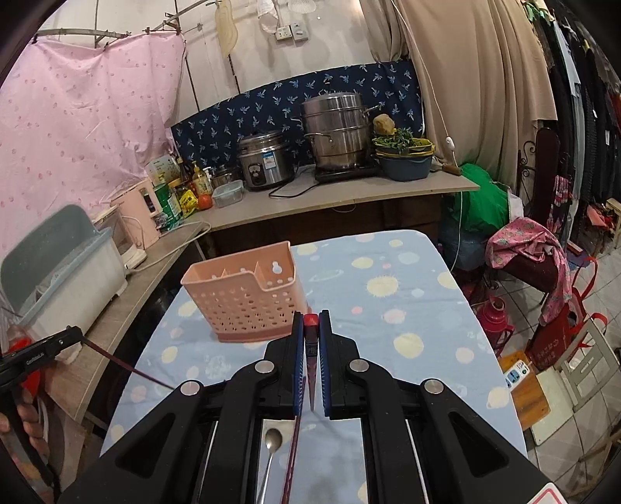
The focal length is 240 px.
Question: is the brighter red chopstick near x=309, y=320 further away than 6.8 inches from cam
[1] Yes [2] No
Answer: 2

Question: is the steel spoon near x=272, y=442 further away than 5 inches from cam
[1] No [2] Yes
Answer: 2

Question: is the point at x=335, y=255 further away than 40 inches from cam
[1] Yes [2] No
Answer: 2

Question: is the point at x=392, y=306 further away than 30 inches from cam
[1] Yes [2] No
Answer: 2

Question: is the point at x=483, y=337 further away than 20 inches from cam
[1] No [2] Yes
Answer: 1

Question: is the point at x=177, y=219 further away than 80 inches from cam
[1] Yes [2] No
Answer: 2

